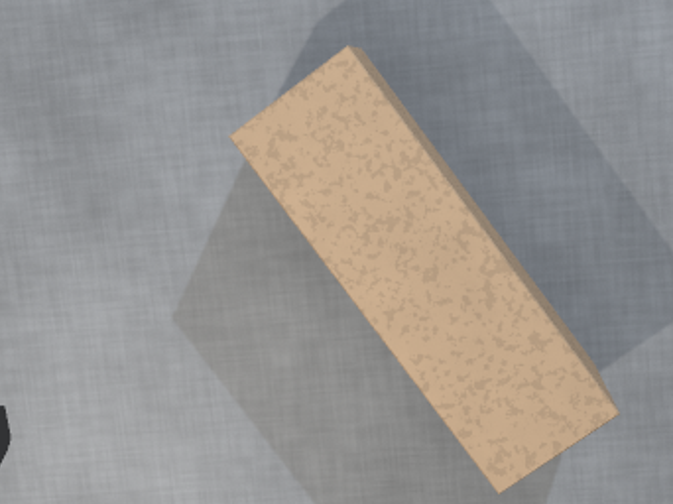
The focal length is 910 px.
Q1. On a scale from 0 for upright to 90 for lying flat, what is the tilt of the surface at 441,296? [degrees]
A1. 90 deg

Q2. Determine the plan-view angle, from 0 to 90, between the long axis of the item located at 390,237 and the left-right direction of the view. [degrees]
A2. 53 deg

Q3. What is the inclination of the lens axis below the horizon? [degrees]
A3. 77 deg

